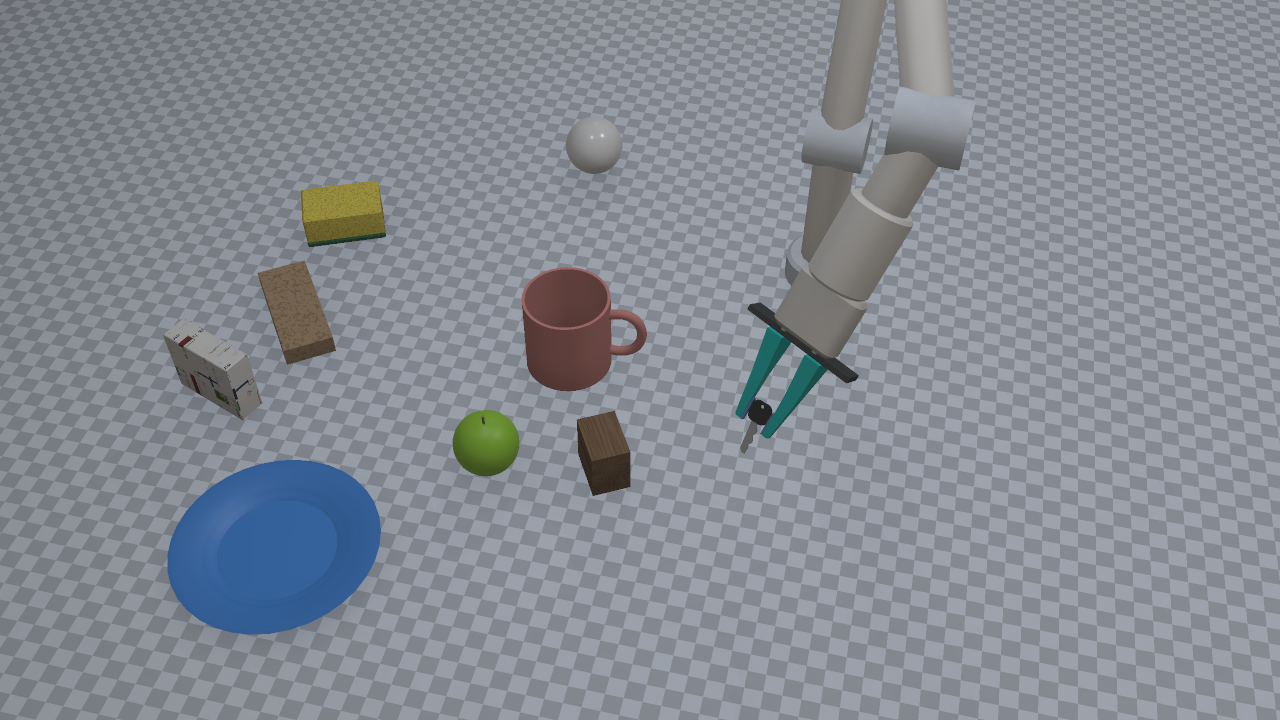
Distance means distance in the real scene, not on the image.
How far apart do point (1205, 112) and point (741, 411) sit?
0.874m

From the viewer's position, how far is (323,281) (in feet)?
4.654

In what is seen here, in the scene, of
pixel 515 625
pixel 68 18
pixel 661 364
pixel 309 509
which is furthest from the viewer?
pixel 68 18

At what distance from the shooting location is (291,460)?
123.3 cm

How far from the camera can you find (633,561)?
3.855 feet

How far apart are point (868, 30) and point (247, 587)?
2.507 ft

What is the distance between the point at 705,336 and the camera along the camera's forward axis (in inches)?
53.78

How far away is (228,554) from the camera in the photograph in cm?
117.3

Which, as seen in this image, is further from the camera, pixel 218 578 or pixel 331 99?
pixel 331 99

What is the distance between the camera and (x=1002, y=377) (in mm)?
1329

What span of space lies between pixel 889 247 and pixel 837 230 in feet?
0.143

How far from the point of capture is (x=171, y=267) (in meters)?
1.432

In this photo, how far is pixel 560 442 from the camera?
49.92 inches

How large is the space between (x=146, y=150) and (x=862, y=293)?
0.955 m

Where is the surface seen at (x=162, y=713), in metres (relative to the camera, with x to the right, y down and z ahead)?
(-0.394, 0.292, 1.071)

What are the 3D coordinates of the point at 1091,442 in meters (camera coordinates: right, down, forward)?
(0.443, 0.081, 1.272)
